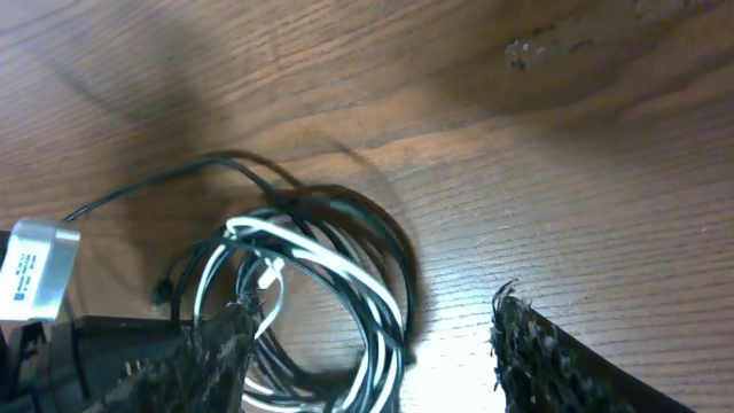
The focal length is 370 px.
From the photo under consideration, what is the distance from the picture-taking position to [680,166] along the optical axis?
162mm

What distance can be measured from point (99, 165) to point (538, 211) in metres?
0.324

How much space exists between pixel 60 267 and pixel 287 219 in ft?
0.374

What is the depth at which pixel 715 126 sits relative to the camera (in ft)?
0.514

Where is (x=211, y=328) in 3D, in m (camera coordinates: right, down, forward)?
(-0.035, 0.028, 0.085)

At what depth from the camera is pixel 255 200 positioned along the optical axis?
24.6cm

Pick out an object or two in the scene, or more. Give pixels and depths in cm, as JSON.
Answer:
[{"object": "coil", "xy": [379, 246], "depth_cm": 21.6}]

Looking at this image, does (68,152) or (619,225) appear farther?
(68,152)

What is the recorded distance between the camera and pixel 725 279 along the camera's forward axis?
0.159 metres

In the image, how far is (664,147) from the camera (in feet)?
0.536

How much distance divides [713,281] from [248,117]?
10.18 inches

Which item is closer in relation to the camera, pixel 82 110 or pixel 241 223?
pixel 241 223

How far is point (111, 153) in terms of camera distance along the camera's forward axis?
0.292m

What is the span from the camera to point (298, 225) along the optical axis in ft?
0.762

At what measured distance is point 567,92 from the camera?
17.6 centimetres

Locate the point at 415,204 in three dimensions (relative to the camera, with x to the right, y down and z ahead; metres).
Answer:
(0.029, 0.000, 0.206)

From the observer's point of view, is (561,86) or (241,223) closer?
(561,86)

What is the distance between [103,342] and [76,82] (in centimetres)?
22.8
